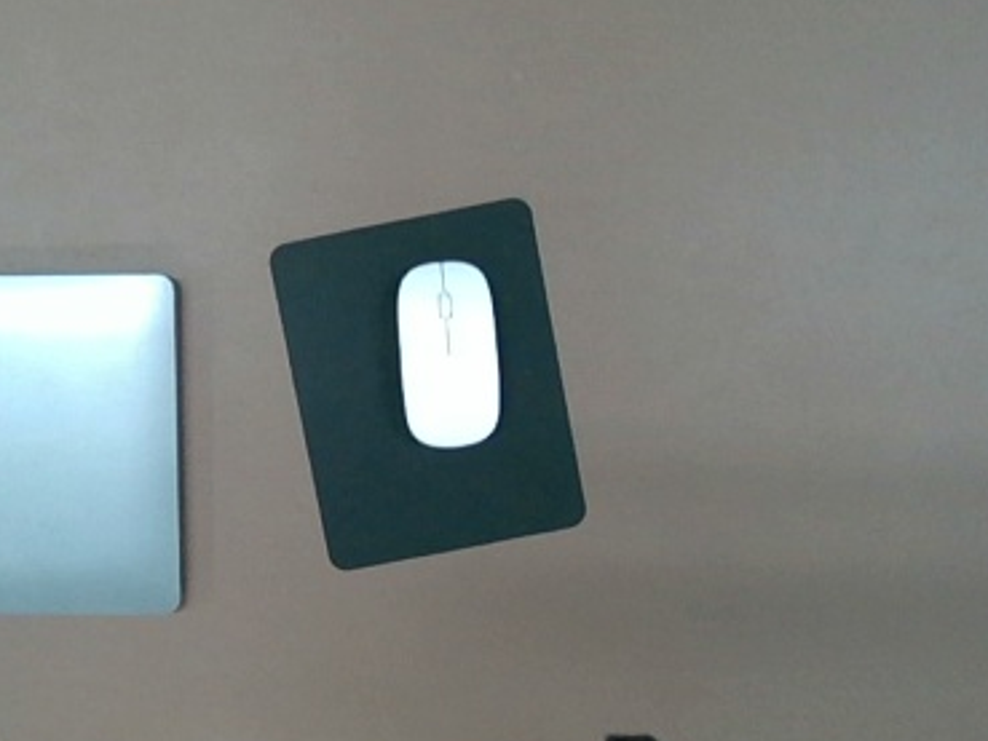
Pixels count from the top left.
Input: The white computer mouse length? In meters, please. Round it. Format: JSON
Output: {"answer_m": 0.11}
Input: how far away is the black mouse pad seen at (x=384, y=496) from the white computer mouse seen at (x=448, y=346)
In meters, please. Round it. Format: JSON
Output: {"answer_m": 0.10}
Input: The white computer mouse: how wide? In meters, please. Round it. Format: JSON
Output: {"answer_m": 0.06}
